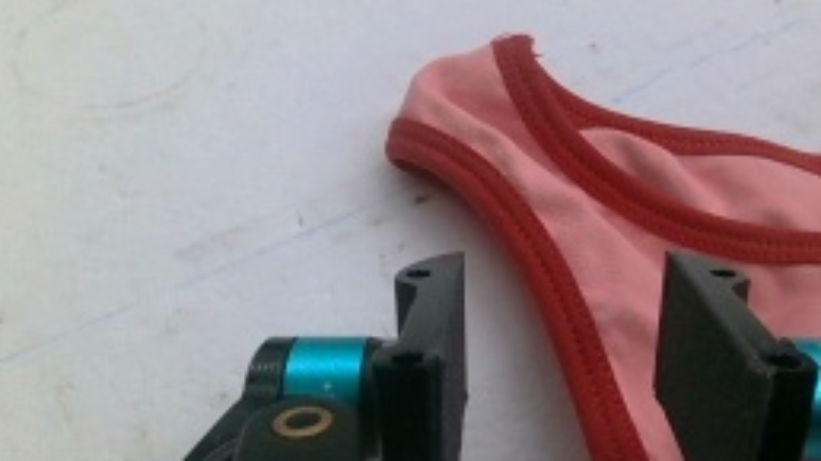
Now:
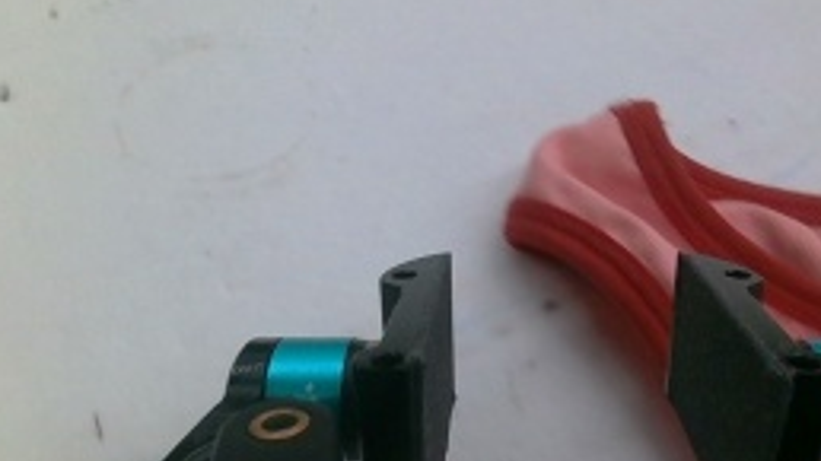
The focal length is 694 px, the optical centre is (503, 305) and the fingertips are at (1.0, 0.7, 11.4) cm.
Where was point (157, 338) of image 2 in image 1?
[54, 239]
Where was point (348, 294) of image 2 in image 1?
[237, 198]
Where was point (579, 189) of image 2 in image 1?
[451, 110]
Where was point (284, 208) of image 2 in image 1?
[176, 128]
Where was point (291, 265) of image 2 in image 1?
[182, 175]
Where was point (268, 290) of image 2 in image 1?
[160, 196]
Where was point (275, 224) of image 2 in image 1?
[167, 142]
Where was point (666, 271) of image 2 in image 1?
[521, 180]
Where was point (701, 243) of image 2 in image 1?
[565, 162]
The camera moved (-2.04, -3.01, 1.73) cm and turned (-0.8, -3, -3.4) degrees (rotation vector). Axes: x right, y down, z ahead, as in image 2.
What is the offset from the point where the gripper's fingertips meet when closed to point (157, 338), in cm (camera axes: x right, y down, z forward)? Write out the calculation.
In image 1: (54, 239)
Lens distortion: small
Corrected for the turn = (54, 239) rotated by (0.8, 3, 3.4) degrees = (108, 207)
Shift in y = 207 − 338 = -131 px
Pixels from centre = 207 − 305 = -98 px
Depth = (focal length × move down − pixels from centre × move ahead) / shift = (694 × (-3.01) − (-98) × 1.73) / (-131) = (-2088.94 − (-169.54)) / (-131) = -1919.4 / (-131) = 14.7 cm
Right of the camera = (x − centre x) × depth / focal length = (157 − 503) × 14.7 / 694 = -7.3 cm
Down from the camera = (y − centre y) × depth / focal length = (338 − 305) × 14.7 / 694 = 0.7 cm
From the fingertips = (right, down, depth) − fingertips = (-7.3, 0.7, 14.7) − (1.0, 0.7, 11.4) = (-8.3, 0.0, 3.3) cm
Is that point where the fingertips would close? no
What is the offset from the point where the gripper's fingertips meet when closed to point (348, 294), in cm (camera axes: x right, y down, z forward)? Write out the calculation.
In image 1: (237, 198)
Lens distortion: small
Corrected for the turn = (237, 198) rotated by (0.8, 3, 3.4) degrees = (284, 176)
Shift in y = 176 − 294 = -118 px
Pixels from centre = 176 − 305 = -129 px
Depth = (focal length × move down − pixels from centre × move ahead) / shift = (694 × (-3.01) − (-129) × 1.73) / (-118) = (-2088.94 − (-223.17)) / (-118) = -1865.77 / (-118) = 15.8 cm
Right of the camera = (x − centre x) × depth / focal length = (348 − 503) × 15.8 / 694 = -3.5 cm
Down from the camera = (y − centre y) × depth / focal length = (294 − 305) × 15.8 / 694 = -0.3 cm
From the fingertips = (right, down, depth) − fingertips = (-3.5, -0.3, 15.8) − (1.0, 0.7, 11.4) = (-4.5, -1.0, 4.4) cm
Is that point where the fingertips would close? no
